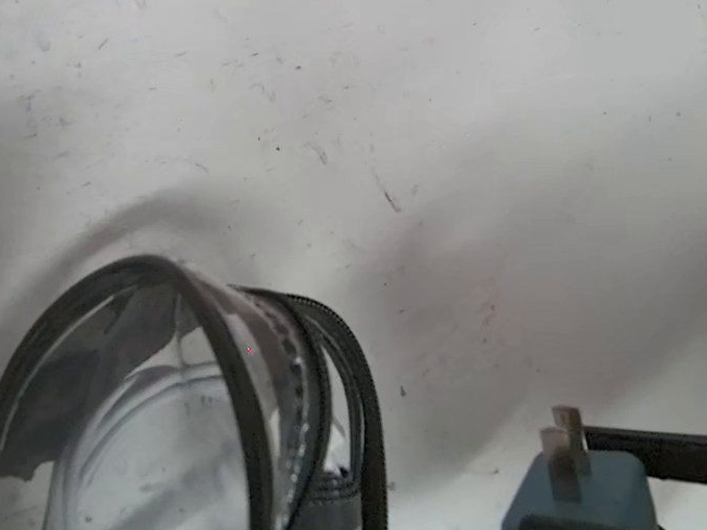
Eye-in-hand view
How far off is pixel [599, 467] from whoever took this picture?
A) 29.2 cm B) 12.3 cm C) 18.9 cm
C) 18.9 cm
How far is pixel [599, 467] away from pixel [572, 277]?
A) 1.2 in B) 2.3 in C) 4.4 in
C) 4.4 in
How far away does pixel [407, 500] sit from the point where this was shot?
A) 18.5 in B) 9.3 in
B) 9.3 in
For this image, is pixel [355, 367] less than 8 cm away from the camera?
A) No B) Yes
A) No
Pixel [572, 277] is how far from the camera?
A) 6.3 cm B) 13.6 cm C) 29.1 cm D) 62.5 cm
C) 29.1 cm
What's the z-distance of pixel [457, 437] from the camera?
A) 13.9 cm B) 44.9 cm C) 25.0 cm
C) 25.0 cm
